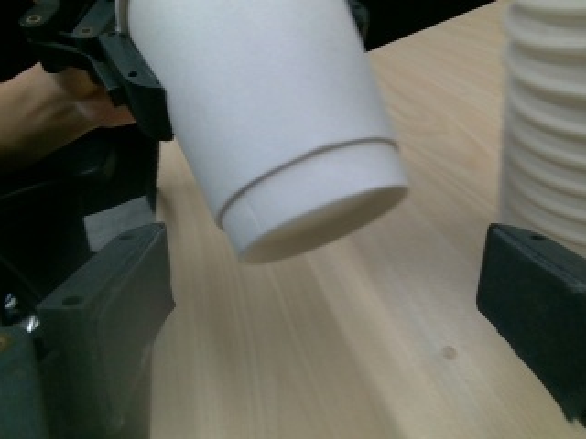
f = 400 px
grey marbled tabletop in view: no
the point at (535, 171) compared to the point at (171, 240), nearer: the point at (535, 171)
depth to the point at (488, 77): 372mm
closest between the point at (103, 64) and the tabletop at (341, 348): the point at (103, 64)
